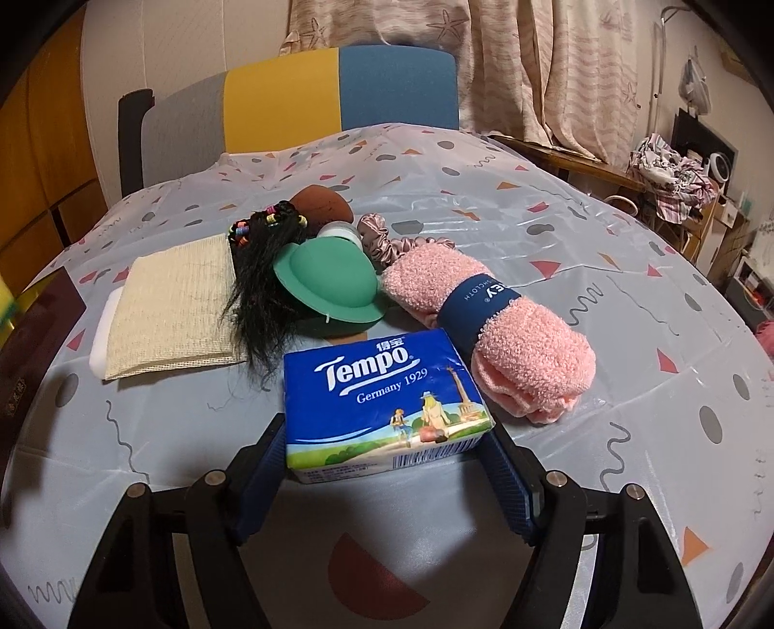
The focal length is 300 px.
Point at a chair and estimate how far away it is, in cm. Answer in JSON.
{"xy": [338, 92], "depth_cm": 66.1}
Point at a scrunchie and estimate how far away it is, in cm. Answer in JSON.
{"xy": [387, 241], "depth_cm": 20.1}
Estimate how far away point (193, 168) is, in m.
0.717
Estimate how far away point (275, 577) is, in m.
0.074
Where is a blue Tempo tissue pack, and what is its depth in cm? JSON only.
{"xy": [381, 387], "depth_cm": 10.6}
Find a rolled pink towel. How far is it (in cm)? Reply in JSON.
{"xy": [508, 333], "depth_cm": 11.7}
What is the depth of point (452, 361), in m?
0.114
